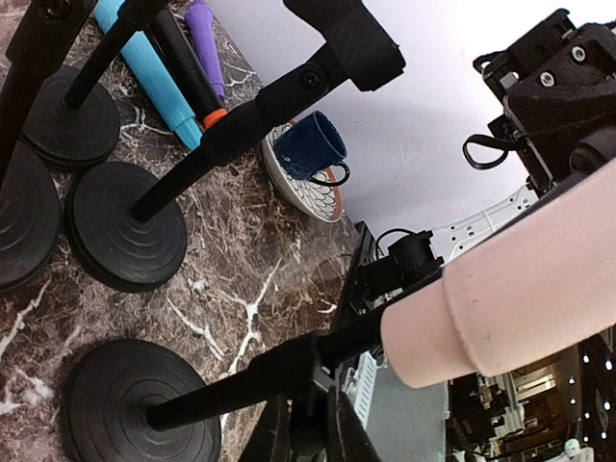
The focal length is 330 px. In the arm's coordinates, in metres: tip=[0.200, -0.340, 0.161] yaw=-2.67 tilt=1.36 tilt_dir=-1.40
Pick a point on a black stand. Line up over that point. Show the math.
Black stand: pixel (29, 197)
Going straight down, the gripper lands at: (120, 426)
Error right in the picture ≈ -0.112 m
Error up in the picture ≈ 0.101 m
Picture right, in the arm's axes = (cos(yaw), sin(yaw)) = (cos(-2.67), sin(-2.67)) = (-0.891, -0.454)
Picture up, in the arm's axes = (-sin(yaw), cos(yaw)) = (0.454, -0.891)
Move = error right * picture right + error up * picture up = -0.112 * (-0.891, -0.454) + 0.101 * (0.454, -0.891) = (0.146, -0.039) m
Target = tip + move = (0.200, -0.340) + (0.146, -0.039) = (0.346, -0.379) m
Length of the move = sqrt(0.146^2 + (-0.039)^2) = 0.151 m
Lined up to begin with (within 0.02 m)? 0.151 >= 0.02, so no
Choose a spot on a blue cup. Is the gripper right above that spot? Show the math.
Blue cup: pixel (311, 148)
Going straight down, the gripper lands at: (120, 426)
Error right in the picture ≈ 0.124 m
Error up in the picture ≈ 0.396 m
Picture right, in the arm's axes = (cos(yaw), sin(yaw)) = (cos(-2.67), sin(-2.67)) = (-0.891, -0.454)
Picture up, in the arm's axes = (-sin(yaw), cos(yaw)) = (0.454, -0.891)
Move = error right * picture right + error up * picture up = 0.124 * (-0.891, -0.454) + 0.396 * (0.454, -0.891) = (0.069, -0.409) m
Target = tip + move = (0.200, -0.340) + (0.069, -0.409) = (0.269, -0.749) m
Length of the move = sqrt(0.069^2 + (-0.409)^2) = 0.415 m
Lined up (within 0.02 m)? 0.415 >= 0.02, so no
